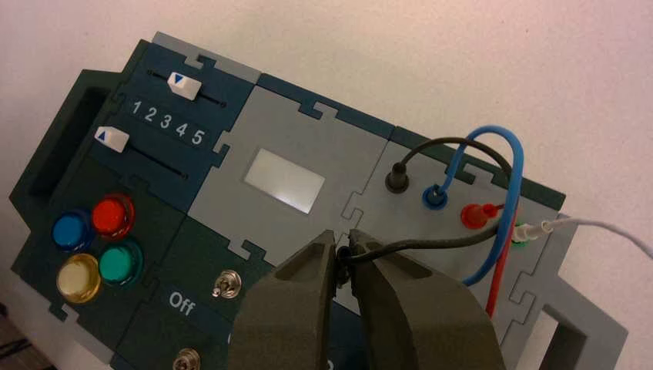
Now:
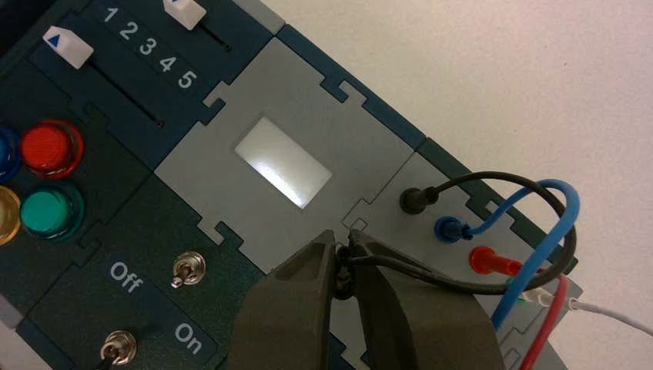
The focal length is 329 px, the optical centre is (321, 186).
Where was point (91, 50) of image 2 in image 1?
[127, 136]
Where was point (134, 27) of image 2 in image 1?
[154, 110]
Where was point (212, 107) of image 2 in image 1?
[220, 152]
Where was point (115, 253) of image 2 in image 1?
[171, 285]
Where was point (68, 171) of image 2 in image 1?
[126, 230]
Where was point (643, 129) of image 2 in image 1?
[625, 64]
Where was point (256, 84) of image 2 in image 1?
[250, 125]
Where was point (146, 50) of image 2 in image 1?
[165, 124]
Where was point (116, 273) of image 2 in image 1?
[174, 301]
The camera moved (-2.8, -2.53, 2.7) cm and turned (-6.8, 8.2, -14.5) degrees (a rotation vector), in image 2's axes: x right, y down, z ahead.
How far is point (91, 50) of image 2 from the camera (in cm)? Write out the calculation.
Same point in image 1: (127, 136)
Lens distortion: small
With the camera's turn undone = (127, 136) rotated by (6.8, -8.2, 14.5) degrees = (76, 27)
Disparity in y = 27 - 50 = -23 px
Pixels from centre = 27 - 186 = -159 px
Depth = (focal length * move down - pixels from centre * move ahead) / disparity = (329 * (-2.53) - (-159) * 2.7) / (-23) = (-832.37 - (-429.3)) / (-23) = -403.07 / (-23) = 17.5 cm
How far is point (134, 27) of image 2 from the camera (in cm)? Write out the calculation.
Same point in image 1: (154, 110)
Lens distortion: small
With the camera's turn undone = (154, 110) rotated by (6.8, -8.2, 14.5) degrees = (115, 7)
Disparity in y = 7 - 27 = -20 px
Pixels from centre = 7 - 186 = -179 px
Depth = (focal length * move down - pixels from centre * move ahead) / disparity = (329 * (-2.53) - (-179) * 2.7) / (-20) = (-832.37 - (-483.3)) / (-20) = -349.07 / (-20) = 17.5 cm
